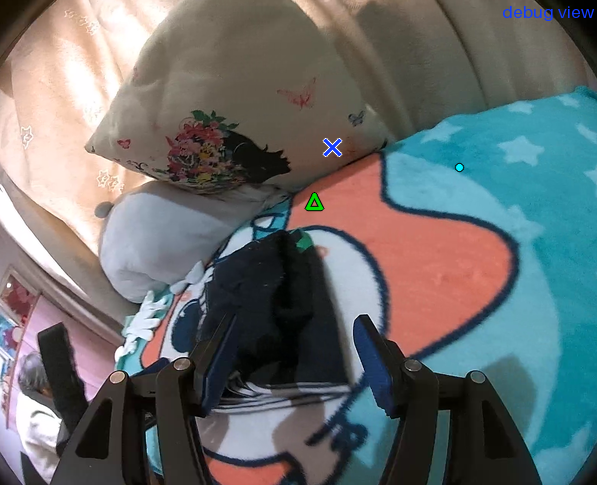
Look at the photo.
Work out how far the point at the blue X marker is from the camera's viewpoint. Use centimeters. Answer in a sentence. In camera coordinates, the point at the blue X marker has a depth of 26.9cm.
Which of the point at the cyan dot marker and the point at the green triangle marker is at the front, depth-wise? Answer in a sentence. Of the two, the point at the cyan dot marker and the point at the green triangle marker, the one nearest the camera is the point at the cyan dot marker.
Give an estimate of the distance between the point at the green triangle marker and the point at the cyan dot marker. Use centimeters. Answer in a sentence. In the real scene, the point at the green triangle marker and the point at the cyan dot marker are separated by 17.5cm, point to point.
